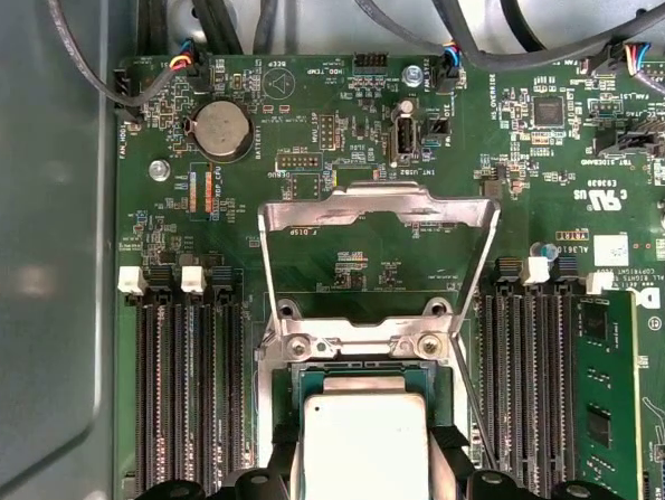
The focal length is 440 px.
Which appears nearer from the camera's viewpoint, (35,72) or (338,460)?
(35,72)

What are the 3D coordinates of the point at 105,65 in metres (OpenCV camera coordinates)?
(-0.081, -0.066, 0.157)

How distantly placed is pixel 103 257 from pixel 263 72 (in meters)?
0.089

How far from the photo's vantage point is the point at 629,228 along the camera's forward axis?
166 mm

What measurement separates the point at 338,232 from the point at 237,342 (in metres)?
0.054

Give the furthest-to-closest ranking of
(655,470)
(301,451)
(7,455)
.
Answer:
(655,470) → (301,451) → (7,455)

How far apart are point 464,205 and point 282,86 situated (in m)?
0.090

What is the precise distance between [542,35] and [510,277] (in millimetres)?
110

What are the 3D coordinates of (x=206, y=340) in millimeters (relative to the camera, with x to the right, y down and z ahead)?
(-45, 32, 157)

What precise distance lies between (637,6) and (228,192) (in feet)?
0.614

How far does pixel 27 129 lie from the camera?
4.64 inches

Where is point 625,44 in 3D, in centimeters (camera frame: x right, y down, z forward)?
(10.1, -7.1, 15.1)

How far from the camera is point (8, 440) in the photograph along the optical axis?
0.109 m

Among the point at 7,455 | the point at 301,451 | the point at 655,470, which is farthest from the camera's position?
the point at 655,470

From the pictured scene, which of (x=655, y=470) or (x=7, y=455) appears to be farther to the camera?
(x=655, y=470)

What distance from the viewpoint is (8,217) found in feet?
0.363

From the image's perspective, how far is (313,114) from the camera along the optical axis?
0.543ft

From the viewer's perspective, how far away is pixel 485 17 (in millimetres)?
182

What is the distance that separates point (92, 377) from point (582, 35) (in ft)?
0.765

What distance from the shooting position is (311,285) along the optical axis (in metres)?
0.162

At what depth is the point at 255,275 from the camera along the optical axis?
16.2 cm

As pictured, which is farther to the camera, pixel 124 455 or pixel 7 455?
pixel 124 455

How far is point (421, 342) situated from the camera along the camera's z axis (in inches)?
6.11
